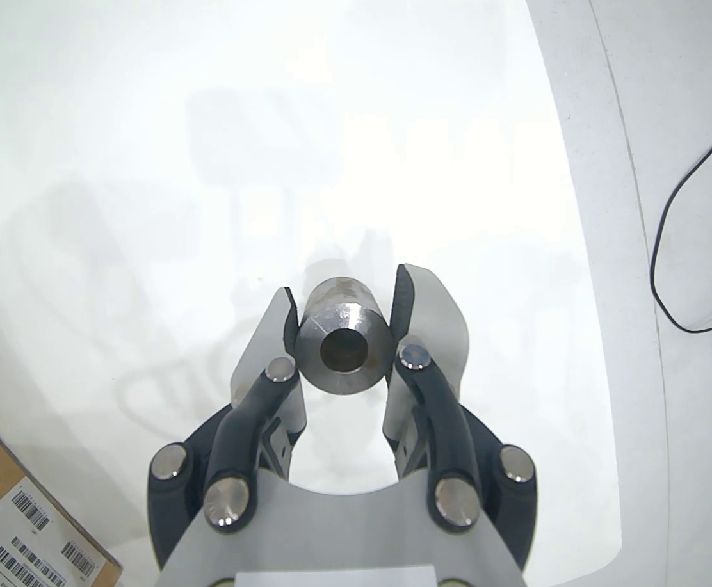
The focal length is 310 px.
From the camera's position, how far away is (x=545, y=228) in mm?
153

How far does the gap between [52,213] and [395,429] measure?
0.639 ft

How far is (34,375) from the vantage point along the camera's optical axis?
0.608ft

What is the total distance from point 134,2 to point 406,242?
0.539ft

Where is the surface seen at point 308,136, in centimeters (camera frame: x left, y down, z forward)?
(2.2, -7.2, 13.8)

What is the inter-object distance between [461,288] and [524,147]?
76 millimetres

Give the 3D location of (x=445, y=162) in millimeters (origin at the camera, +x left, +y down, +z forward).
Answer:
(-43, -61, 142)

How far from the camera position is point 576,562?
0.244m

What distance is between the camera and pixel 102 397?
0.190m

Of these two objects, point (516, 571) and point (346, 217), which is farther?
point (346, 217)

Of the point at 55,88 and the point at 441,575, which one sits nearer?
the point at 441,575

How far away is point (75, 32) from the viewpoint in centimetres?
12.0

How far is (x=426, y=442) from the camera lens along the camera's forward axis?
7.2 centimetres

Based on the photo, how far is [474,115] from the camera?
135mm

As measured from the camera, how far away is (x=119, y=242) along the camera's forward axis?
15.6cm

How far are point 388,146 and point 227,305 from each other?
0.117 m

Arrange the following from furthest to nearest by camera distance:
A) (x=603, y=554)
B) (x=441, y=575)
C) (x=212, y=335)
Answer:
1. (x=603, y=554)
2. (x=212, y=335)
3. (x=441, y=575)

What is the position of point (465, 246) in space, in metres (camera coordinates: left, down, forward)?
(-0.056, -0.023, 0.157)

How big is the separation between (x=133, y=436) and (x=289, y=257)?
161 millimetres

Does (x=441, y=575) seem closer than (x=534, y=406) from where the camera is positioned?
Yes

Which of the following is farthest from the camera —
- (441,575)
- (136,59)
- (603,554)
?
(603,554)

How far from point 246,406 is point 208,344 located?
4.40 inches

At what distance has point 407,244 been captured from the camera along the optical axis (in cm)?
15.7
